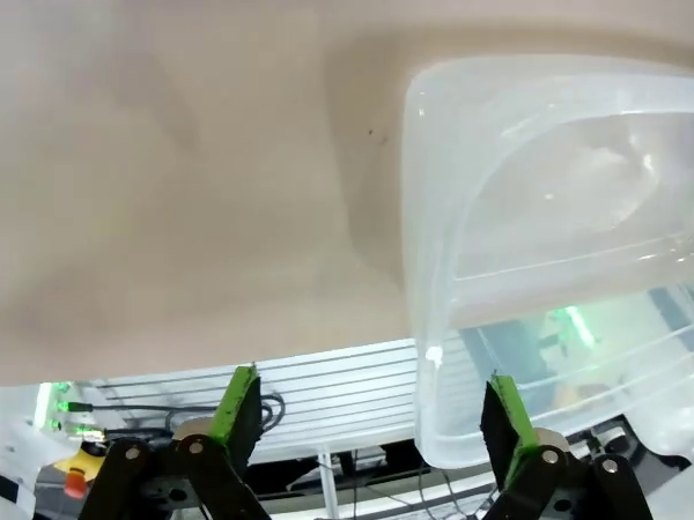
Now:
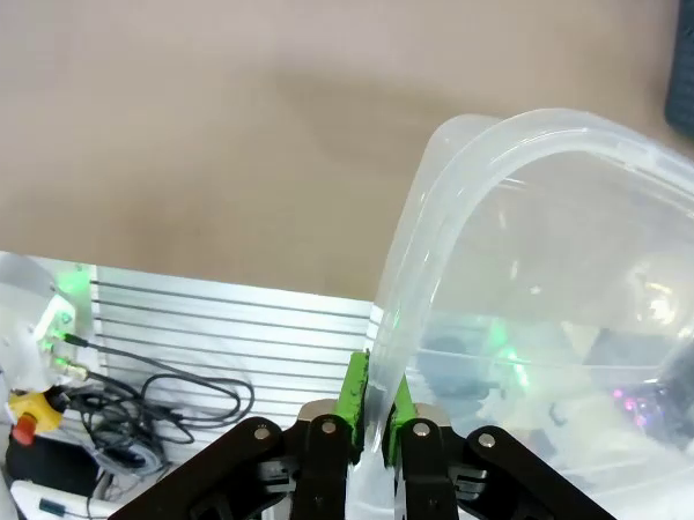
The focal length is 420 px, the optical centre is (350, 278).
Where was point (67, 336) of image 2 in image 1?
[72, 406]
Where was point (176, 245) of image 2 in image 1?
[96, 362]
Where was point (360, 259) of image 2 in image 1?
[335, 325]
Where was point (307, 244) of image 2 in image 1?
[251, 327]
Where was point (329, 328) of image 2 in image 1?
hidden
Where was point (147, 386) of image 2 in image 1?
[169, 426]
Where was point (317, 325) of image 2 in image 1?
hidden
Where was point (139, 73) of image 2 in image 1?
out of view
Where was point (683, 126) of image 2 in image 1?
out of view
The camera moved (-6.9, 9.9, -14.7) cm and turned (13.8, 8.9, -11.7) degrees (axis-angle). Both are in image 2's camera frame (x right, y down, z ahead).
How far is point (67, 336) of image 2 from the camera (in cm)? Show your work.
Match in image 1: (72, 406)
Lens distortion: too large to triangulate
Estimated depth ≈ 48.9 cm
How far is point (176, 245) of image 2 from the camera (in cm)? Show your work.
Match in image 1: (96, 362)
Lens distortion: too large to triangulate
Estimated depth ≈ 34.7 cm
